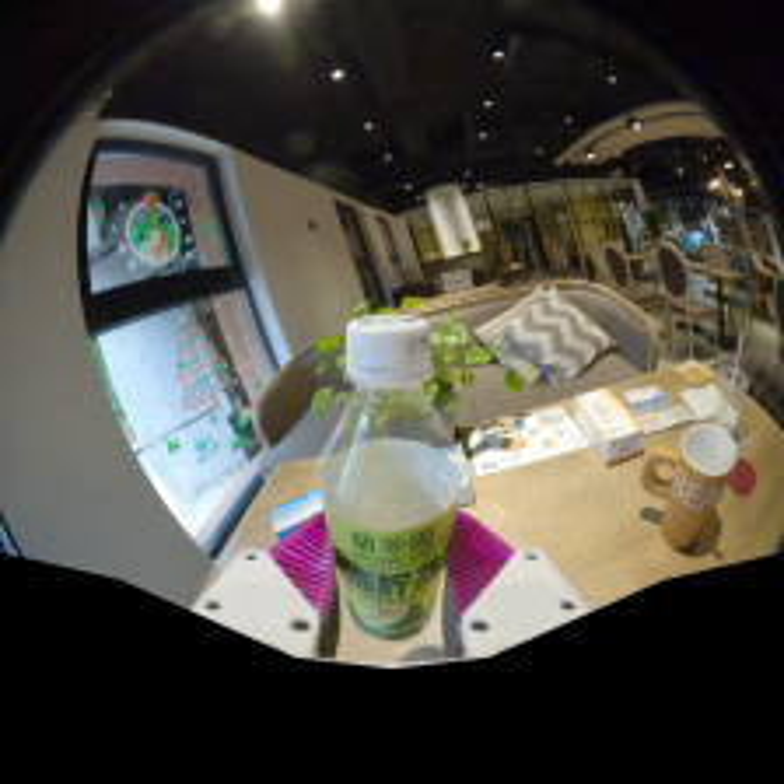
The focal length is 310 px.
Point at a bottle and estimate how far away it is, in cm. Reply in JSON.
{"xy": [390, 484], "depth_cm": 9.1}
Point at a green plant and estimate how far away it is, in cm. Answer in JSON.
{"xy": [453, 348], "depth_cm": 53.1}
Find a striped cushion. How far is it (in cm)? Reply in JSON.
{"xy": [561, 341], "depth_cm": 112.2}
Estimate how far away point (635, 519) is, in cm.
26.9
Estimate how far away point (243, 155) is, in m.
1.465
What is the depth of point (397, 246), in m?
5.596
